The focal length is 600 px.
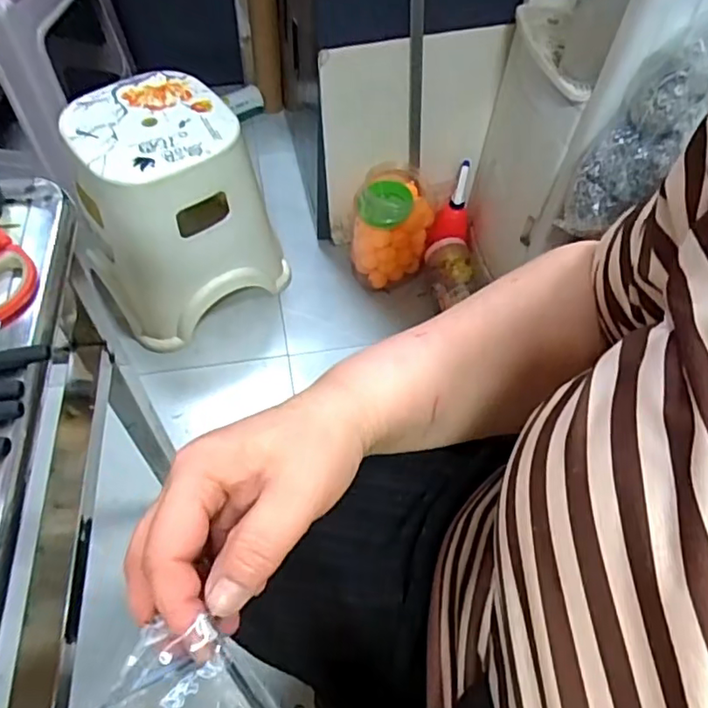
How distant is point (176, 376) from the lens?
44.29 inches

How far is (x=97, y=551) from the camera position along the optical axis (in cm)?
92.0

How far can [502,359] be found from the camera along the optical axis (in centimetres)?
31.0

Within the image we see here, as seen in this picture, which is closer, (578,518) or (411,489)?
(578,518)

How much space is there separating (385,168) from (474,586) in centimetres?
100.4

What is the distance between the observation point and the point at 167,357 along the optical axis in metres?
1.149

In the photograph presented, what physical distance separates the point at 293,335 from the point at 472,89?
0.610 metres

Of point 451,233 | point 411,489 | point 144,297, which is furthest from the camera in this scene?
point 451,233

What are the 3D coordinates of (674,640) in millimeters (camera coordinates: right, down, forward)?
(81, 73, 151)

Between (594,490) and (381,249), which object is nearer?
(594,490)

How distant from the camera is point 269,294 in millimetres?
1226

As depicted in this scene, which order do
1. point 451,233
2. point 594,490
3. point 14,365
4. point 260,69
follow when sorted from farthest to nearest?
1. point 260,69
2. point 451,233
3. point 14,365
4. point 594,490

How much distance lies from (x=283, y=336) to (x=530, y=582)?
1.059 meters

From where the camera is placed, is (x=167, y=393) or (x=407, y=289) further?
(x=407, y=289)

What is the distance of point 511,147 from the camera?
42.65 inches

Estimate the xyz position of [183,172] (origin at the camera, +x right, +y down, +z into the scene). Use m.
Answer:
(-0.266, -0.284, 0.931)

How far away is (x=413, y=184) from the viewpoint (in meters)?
1.196

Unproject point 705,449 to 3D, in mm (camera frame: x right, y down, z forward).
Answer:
(93, 25, 158)

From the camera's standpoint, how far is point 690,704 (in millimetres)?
144

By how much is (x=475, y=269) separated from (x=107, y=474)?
799mm

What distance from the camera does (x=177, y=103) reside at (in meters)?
1.016

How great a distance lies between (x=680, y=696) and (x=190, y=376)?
106.1cm

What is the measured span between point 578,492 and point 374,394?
11.4 centimetres
